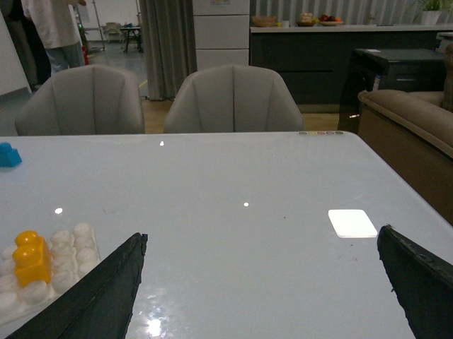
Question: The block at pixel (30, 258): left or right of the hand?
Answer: Left.

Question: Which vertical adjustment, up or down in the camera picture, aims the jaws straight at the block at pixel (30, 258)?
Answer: Down.

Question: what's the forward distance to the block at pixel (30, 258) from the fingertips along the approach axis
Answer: 0.179 m.

